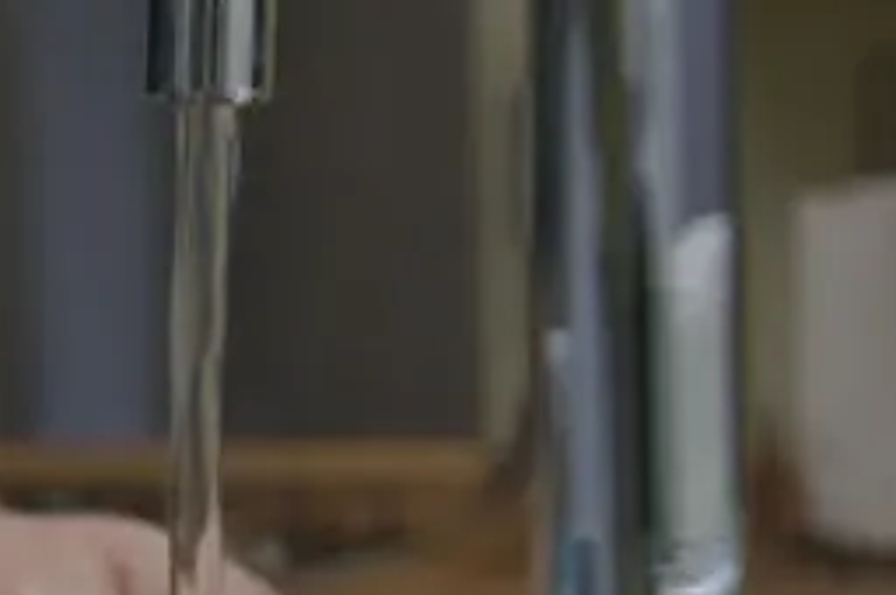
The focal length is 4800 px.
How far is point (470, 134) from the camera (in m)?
4.05
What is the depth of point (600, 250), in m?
1.45
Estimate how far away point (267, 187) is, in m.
4.10
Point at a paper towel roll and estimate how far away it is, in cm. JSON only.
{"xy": [876, 369], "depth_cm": 353.2}
